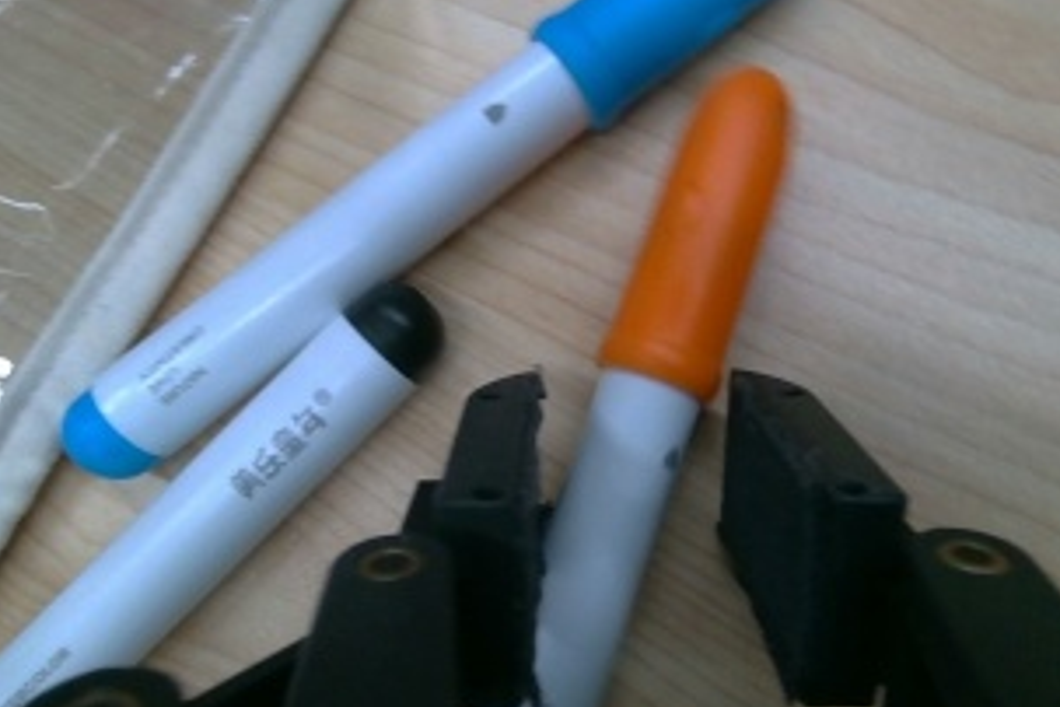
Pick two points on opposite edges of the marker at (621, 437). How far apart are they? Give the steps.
True size ≈ 1.3 cm
Edges: (589, 426), (679, 457)
Apparent size = √((679 - 589)² + (457 - 426)²) = 95 px
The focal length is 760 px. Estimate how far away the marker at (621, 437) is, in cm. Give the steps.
Distance from the camera = focal length × true size / apparent size = 760 × 1.3 / 95 = 10.4 cm
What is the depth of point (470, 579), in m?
0.07
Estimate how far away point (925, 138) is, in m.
0.12
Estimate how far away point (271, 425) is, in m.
0.10
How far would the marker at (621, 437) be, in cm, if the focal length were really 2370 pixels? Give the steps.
Distance from the camera = focal length × true size / apparent size = 2370 × 1.3 / 95 = 32.4 cm
